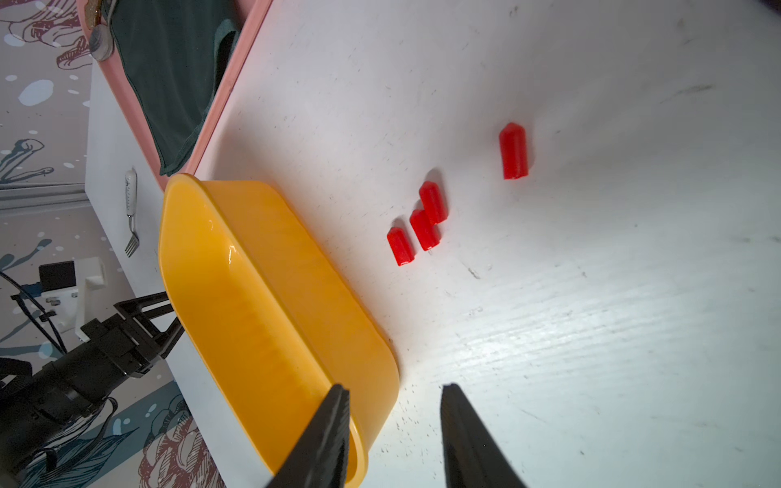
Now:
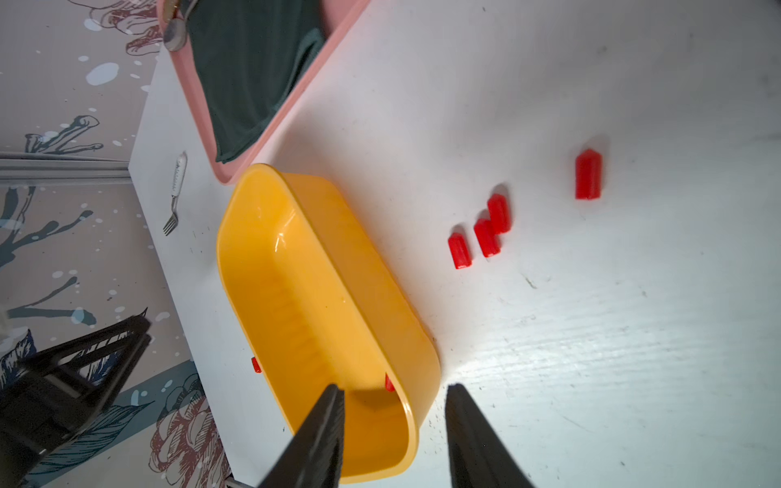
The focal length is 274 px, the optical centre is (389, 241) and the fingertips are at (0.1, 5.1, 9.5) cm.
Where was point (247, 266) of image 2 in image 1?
[195, 285]
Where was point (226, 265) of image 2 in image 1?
[172, 286]
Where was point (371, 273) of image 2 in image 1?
[313, 279]
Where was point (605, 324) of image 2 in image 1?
[549, 310]
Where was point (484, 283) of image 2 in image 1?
[429, 278]
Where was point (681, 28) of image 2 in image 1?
out of view
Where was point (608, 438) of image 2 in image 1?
[566, 428]
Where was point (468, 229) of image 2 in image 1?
[406, 221]
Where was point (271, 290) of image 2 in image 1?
[225, 306]
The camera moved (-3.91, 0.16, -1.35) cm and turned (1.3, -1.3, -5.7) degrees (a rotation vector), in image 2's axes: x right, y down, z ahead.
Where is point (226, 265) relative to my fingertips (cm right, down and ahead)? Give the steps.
Match in image 1: (172, 286)
Lens distortion: small
With the camera's turn undone = (172, 286) rotated by (-1.3, 1.3, 5.7) degrees = (178, 270)
Parallax in x = 178 − 226 = -48 px
Pixels from centre = 178 − 389 = -211 px
Depth = (focal length × move right − pixels from centre × move ahead) / parallax = (274 × (-3.91) − (-211) × (-1.35)) / (-48) = (-1071.34 − 284.85) / (-48) = -1356.19 / (-48) = 28.3 cm
Right of the camera ≈ -16.9 cm
Down from the camera ≈ 2.3 cm
From the fingertips = (right, down, depth) − fingertips = (-16.9, 2.3, 28.3) − (0.1, 5.1, 9.5) = (-17.0, -2.8, 18.8) cm
Between the fingers? no
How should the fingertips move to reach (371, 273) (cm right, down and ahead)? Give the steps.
Match in image 1: (313, 279)
Lens distortion: small
With the camera's turn undone = (313, 279) rotated by (-1.3, 1.3, 5.7) degrees = (316, 278)
Parallax in x = 316 − 371 = -55 px
Pixels from centre = 316 − 389 = -73 px
Depth = (focal length × move right − pixels from centre × move ahead) / parallax = (274 × (-3.91) − (-73) × (-1.35)) / (-55) = (-1071.34 − 98.55) / (-55) = -1169.89 / (-55) = 21.3 cm
Right of the camera ≈ -1.4 cm
Down from the camera ≈ 2.3 cm
From the fingertips = (right, down, depth) − fingertips = (-1.4, 2.3, 21.3) − (0.1, 5.1, 9.5) = (-1.5, -2.8, 11.8) cm
Between the fingers? no
